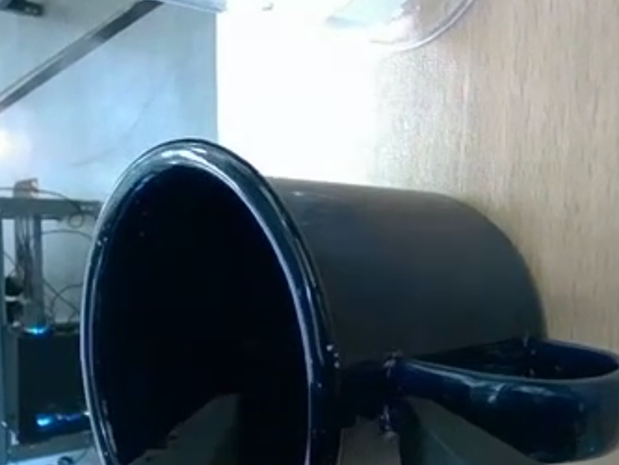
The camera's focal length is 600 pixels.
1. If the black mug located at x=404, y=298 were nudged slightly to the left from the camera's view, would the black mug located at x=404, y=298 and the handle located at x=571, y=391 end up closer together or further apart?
further apart
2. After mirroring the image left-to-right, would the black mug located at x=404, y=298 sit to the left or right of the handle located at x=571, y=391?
right
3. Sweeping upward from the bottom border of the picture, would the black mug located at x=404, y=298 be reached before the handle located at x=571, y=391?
no
